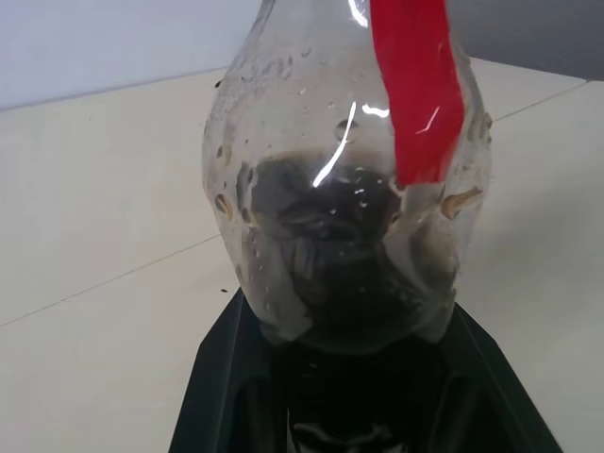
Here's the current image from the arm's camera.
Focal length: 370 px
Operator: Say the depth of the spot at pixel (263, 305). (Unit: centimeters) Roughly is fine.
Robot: That's 7 centimeters.
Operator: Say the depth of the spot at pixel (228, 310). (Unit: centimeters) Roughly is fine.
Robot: That's 7 centimeters.
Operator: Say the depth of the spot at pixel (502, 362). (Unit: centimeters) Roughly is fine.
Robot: That's 7 centimeters.
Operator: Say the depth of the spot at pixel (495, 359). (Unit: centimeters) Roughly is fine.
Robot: That's 7 centimeters.
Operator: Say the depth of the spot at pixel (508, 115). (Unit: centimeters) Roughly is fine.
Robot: That's 37 centimeters.
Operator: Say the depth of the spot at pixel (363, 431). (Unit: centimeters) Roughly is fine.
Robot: That's 6 centimeters.
